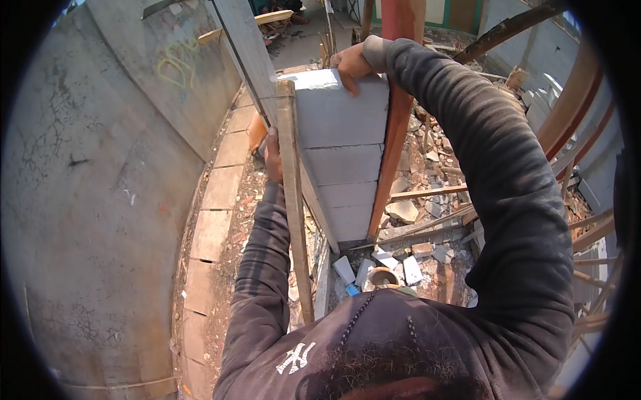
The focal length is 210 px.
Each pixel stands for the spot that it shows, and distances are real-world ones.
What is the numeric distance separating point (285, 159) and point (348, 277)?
4.140 ft

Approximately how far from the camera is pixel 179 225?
204.4cm

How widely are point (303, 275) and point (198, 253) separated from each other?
193.5 centimetres

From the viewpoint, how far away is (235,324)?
285 mm

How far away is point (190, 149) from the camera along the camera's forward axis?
2.282 meters

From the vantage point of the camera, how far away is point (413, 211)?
4.975 feet

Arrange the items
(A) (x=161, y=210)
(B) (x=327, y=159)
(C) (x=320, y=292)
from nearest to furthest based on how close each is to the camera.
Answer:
(B) (x=327, y=159)
(C) (x=320, y=292)
(A) (x=161, y=210)

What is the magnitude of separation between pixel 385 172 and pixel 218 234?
6.366 ft

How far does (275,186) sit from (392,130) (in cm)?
30.3

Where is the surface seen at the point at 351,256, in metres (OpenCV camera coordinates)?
(0.270, 0.424, 1.527)

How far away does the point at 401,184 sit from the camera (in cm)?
162.4

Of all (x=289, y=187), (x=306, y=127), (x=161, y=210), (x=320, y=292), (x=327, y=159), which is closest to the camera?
(x=289, y=187)

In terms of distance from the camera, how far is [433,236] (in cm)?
145.8

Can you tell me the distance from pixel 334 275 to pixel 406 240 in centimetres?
62.6

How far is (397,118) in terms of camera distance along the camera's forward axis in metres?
0.416

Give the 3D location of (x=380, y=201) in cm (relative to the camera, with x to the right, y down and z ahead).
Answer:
(26.4, 0.2, 82.5)

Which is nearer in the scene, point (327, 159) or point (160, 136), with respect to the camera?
point (327, 159)

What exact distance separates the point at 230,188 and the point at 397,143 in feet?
7.305

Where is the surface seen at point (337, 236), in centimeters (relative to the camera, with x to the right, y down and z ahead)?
(13.2, 22.2, 128.4)

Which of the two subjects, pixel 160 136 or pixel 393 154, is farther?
pixel 160 136

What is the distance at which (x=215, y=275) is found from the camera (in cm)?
182.8

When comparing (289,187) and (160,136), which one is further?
(160,136)

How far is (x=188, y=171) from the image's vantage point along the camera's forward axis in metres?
2.205
